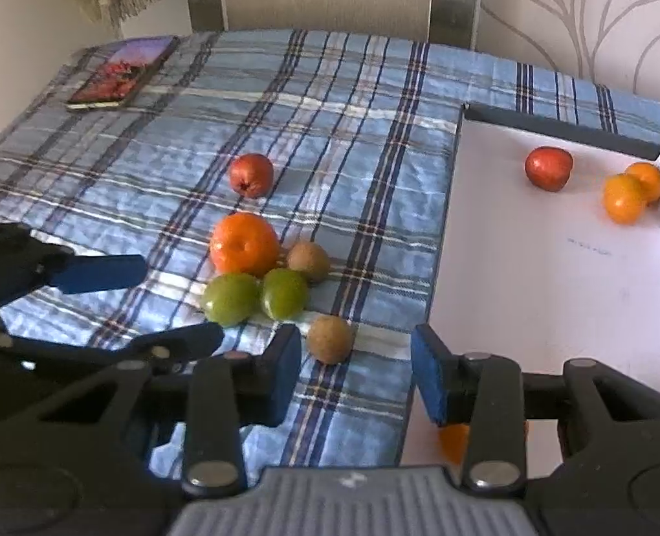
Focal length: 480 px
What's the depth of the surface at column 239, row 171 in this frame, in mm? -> 315 mm
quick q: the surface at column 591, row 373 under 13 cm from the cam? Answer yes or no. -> Yes
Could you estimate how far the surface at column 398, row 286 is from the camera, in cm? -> 27.5 cm
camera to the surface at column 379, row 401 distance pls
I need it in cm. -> 22.7 cm
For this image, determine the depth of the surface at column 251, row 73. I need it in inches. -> 17.7 in
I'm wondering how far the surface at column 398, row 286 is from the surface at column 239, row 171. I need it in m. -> 0.132 m
